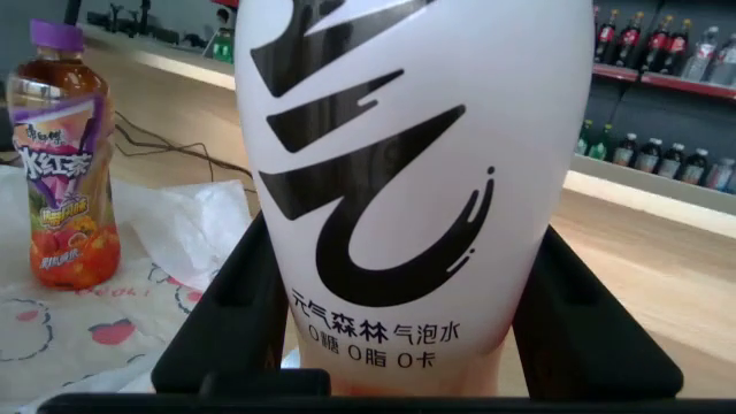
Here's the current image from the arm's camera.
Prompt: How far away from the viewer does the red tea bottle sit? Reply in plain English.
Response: That's 29.4cm.

